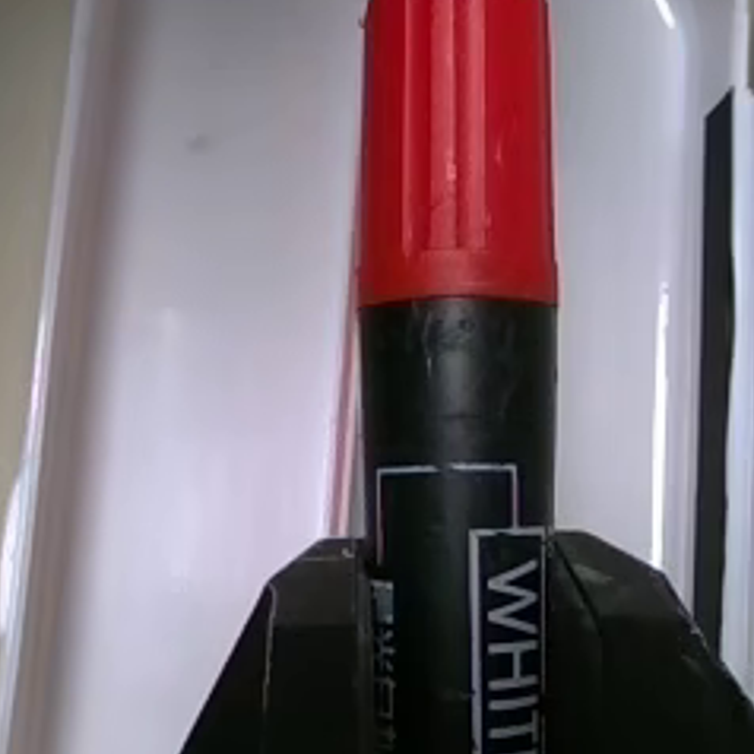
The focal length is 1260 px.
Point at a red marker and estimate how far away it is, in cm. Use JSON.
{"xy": [457, 128], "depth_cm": 11.0}
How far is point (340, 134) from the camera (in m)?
0.166
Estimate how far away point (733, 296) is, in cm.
16.2
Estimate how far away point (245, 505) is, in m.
0.157
